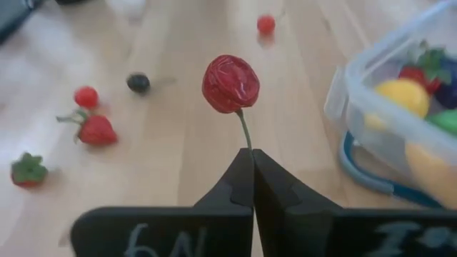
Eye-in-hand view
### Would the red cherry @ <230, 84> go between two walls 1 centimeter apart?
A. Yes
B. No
B. No

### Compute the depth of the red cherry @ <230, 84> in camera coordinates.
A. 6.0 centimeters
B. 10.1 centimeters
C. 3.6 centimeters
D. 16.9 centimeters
B. 10.1 centimeters

